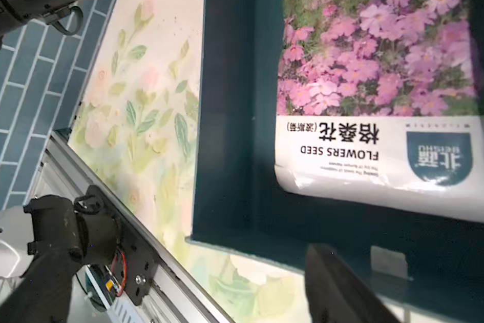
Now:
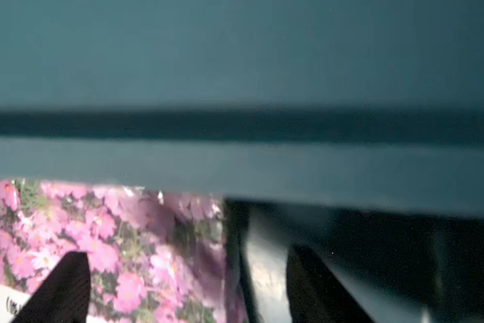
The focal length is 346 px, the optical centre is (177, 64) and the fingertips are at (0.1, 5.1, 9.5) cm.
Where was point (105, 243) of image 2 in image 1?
[368, 59]
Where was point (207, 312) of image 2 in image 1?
[455, 69]
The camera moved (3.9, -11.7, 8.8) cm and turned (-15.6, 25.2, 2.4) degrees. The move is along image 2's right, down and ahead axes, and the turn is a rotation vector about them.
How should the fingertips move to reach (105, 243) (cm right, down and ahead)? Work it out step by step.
Same point in image 1: (368, 59)
Lens distortion: small
Without the rotation = (368, 59) rotated by (15.6, -25.2, -2.4) degrees = (200, -37)
Parallax in y = -37 - 243 = -280 px
Pixels from centre = -37 - 64 = -101 px
Depth = (focal length · move down - pixels from centre · move ahead) / parallax = (346 · (-11.7) - (-101) · 8.8) / (-280) = (-4048.2 - (-888.8)) / (-280) = -3159.4 / (-280) = 11.3 cm
Right of the camera ≈ -2.4 cm
Down from the camera ≈ 5.4 cm
From the fingertips = (right, down, depth) - fingertips = (-2.4, 5.4, 11.3) - (0.1, 5.1, 9.5) = (-2.5, 0.3, 1.8) cm
Would closing now pinch that exact spot? maybe
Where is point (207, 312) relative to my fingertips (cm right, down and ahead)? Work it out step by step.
Same point in image 1: (455, 69)
Lens distortion: small
Without the rotation = (455, 69) rotated by (15.6, -25.2, -2.4) degrees = (263, -27)
Parallax in y = -27 - 312 = -339 px
Pixels from centre = -27 - 64 = -91 px
Depth = (focal length · move down - pixels from centre · move ahead) / parallax = (346 · (-11.7) - (-91) · 8.8) / (-339) = (-4048.2 - (-800.8)) / (-339) = -3247.4 / (-339) = 9.6 cm
Right of the camera ≈ 0.8 cm
Down from the camera ≈ 6.4 cm
From the fingertips = (right, down, depth) - fingertips = (0.8, 6.4, 9.6) - (0.1, 5.1, 9.5) = (0.7, 1.3, 0.1) cm
Would closing now pinch that exact spot? maybe
